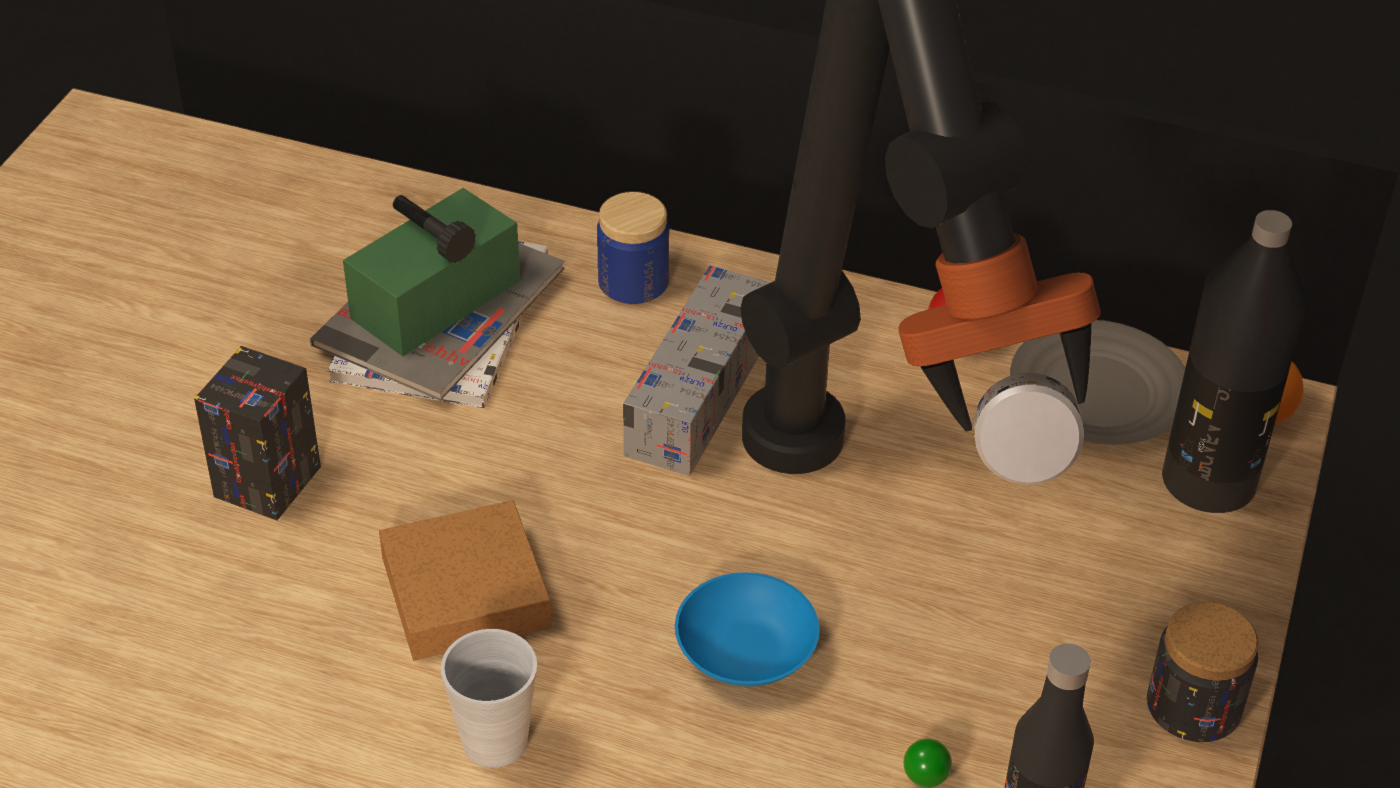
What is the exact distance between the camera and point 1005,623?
1.959 metres

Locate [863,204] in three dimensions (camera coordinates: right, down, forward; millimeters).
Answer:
(184, -213, 2517)

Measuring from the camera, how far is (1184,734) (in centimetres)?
185.9

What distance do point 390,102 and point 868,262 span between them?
1.968 feet

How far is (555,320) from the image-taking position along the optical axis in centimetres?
223.4

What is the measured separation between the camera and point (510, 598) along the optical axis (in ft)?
6.302

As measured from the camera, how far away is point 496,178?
2.680 metres

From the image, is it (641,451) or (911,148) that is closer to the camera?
(911,148)

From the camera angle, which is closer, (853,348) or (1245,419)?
(1245,419)

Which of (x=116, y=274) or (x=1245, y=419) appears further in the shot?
(x=116, y=274)

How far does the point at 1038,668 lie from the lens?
192.3 centimetres

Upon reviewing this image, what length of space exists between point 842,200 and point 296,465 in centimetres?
56.4

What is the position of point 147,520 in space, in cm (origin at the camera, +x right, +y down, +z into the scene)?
(-50.2, 11.5, 203.2)

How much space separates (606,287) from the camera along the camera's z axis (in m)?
2.245

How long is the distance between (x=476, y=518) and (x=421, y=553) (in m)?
0.062

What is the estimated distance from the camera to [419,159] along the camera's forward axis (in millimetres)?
2702

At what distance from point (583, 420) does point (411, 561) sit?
26.0cm

